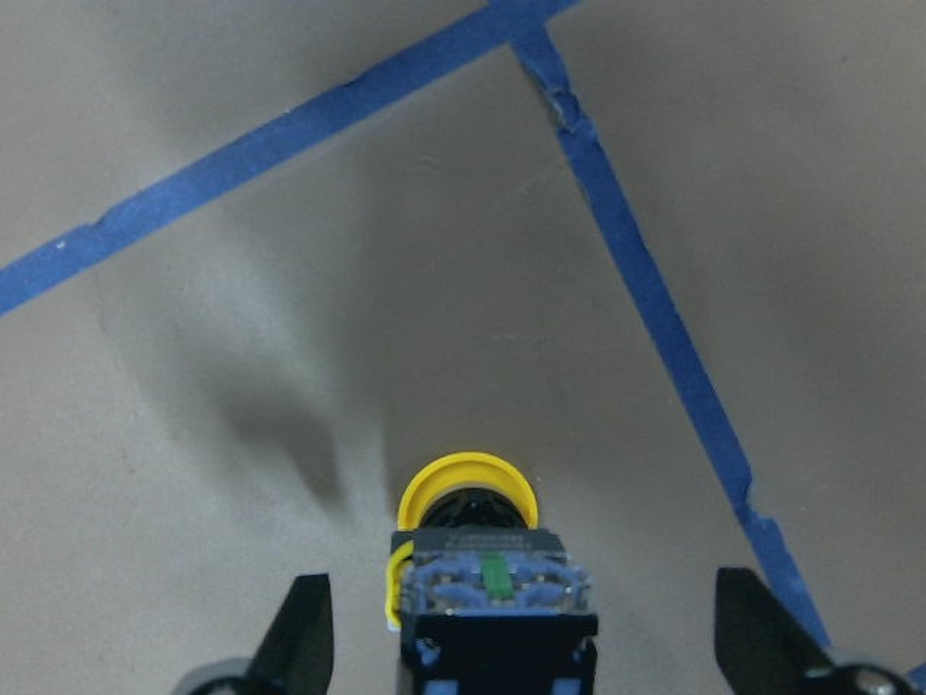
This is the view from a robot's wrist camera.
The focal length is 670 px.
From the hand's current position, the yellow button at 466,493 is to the left.
